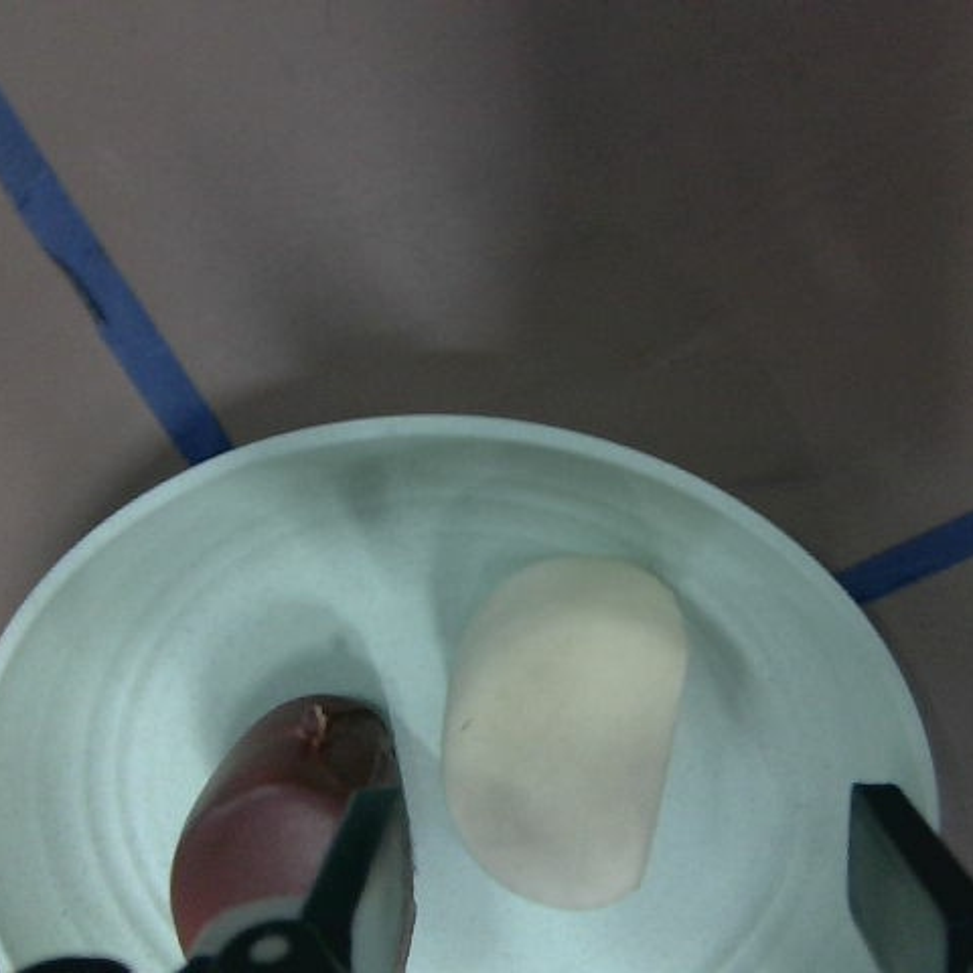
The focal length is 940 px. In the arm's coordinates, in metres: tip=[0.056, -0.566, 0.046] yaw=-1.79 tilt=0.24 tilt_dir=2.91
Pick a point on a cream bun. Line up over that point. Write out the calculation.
Cream bun: pixel (564, 753)
Going straight down, the gripper lands at: (618, 798)
Offset right in the image ≈ -0.010 m
Offset up in the image ≈ 0.009 m
Image right, in the arm's axes = (cos(yaw), sin(yaw)) = (cos(-1.79), sin(-1.79)) = (-0.217, -0.976)
Image up, in the arm's axes = (-sin(yaw), cos(yaw)) = (0.976, -0.217)
Move = offset right · image right + offset up · image up = -0.010 · (-0.217, -0.976) + 0.009 · (0.976, -0.217) = (0.011, 0.008) m
Goal = tip + move = (0.056, -0.566) + (0.011, 0.008) = (0.067, -0.558) m
Length of the move = √(0.011² + 0.008²) = 0.014 m
Lined up before the move (within 0.02 m)? 0.014 < 0.02, so yes
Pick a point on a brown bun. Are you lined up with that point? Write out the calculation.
Brown bun: pixel (270, 842)
Going straight down, the gripper lands at: (618, 798)
Offset right in the image ≈ -0.064 m
Offset up in the image ≈ -0.009 m
Image right, in the arm's axes = (cos(yaw), sin(yaw)) = (cos(-1.79), sin(-1.79)) = (-0.217, -0.976)
Image up, in the arm's axes = (-sin(yaw), cos(yaw)) = (0.976, -0.217)
Move = offset right · image right + offset up · image up = -0.064 · (-0.217, -0.976) + (-0.009) · (0.976, -0.217) = (0.005, 0.064) m
Goal = tip + move = (0.056, -0.566) + (0.005, 0.064) = (0.061, -0.502) m
Length of the move = √(0.005² + 0.064²) = 0.064 m
Lined up (within 0.02 m)? 0.064 ≥ 0.02, so no
